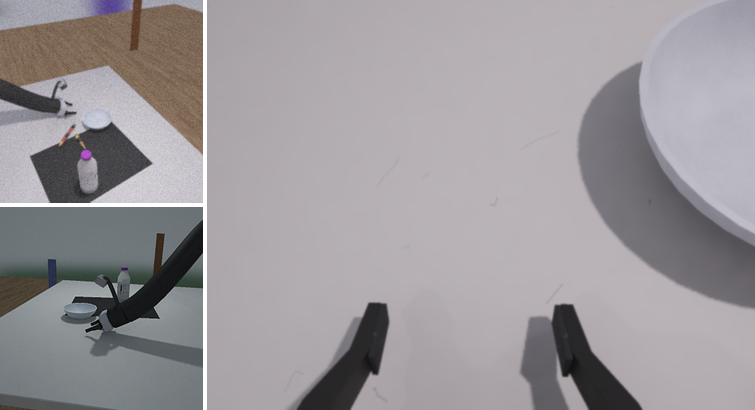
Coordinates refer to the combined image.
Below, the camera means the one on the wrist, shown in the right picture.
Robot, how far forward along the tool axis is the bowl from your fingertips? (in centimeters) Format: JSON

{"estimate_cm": 8.2}

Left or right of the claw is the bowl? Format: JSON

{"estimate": "right"}

